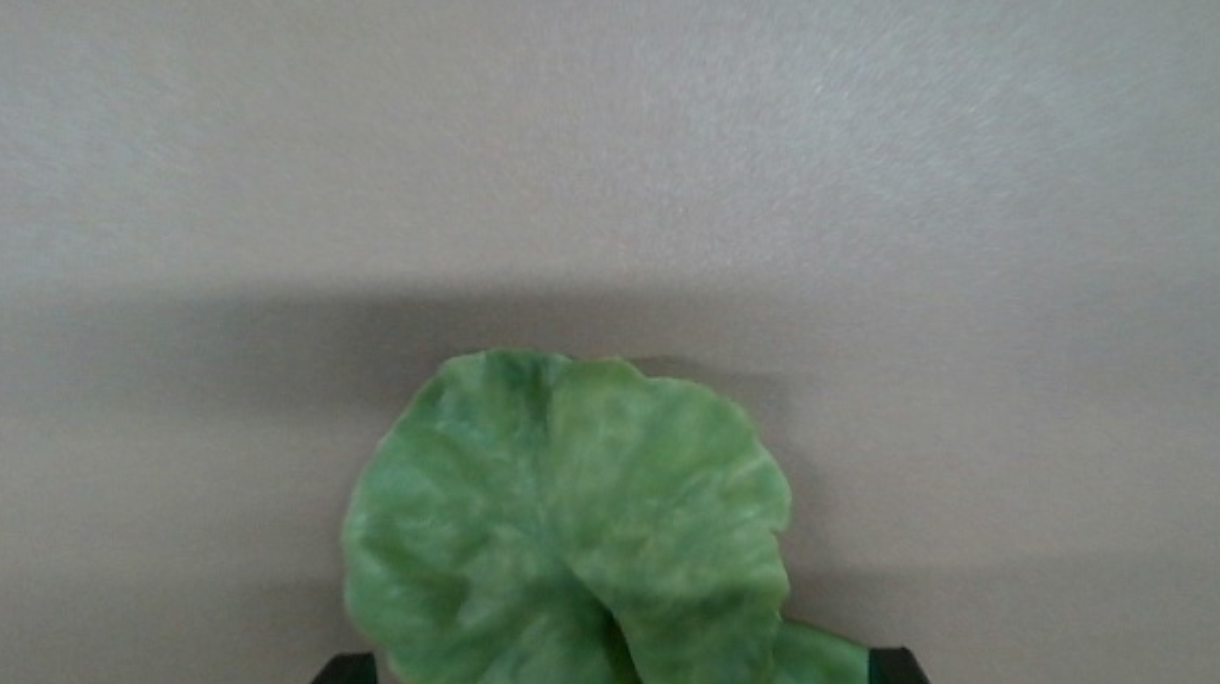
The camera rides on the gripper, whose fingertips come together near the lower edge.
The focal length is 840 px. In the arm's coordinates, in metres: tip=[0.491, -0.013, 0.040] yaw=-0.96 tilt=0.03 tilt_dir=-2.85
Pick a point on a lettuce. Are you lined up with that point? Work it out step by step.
Lettuce: pixel (571, 562)
Where the gripper would land: (634, 593)
Gap right in the image: about -0.015 m
Gap up in the image: about 0.006 m
Image right, in the arm's axes = (cos(yaw), sin(yaw)) = (cos(-0.96), sin(-0.96)) = (0.574, -0.819)
Image up, in the arm's axes = (-sin(yaw), cos(yaw)) = (0.819, 0.574)
Move = gap right * image right + gap up * image up = -0.015 * (0.574, -0.819) + 0.006 * (0.819, 0.574) = (-0.004, 0.016) m
New position = tip + move = (0.491, -0.013) + (-0.004, 0.016) = (0.487, 0.003) m
Length of the move = sqrt((-0.004)^2 + 0.016^2) = 0.016 m
Lined up (within 0.02 m)? 0.016 < 0.02, so yes
